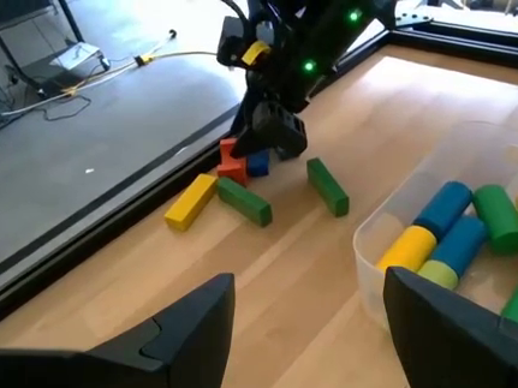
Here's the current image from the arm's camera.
In a 1x2 grid whose cells are indexed by decreasing x, which cell contains the blue block at (444, 209), column 0 or column 1?
(A) column 1
(B) column 0
=> B
Which way, left or right, should the view swing so the shot moves off the blue block at (444, 209) and onto the yellow block at (182, 214)?
(A) right
(B) left
=> B
Picture this frame reflected across its vertical center line. On which side of the green block at (323, 181), right or left, does the yellow block at (182, 214) land?
(A) left
(B) right
=> B
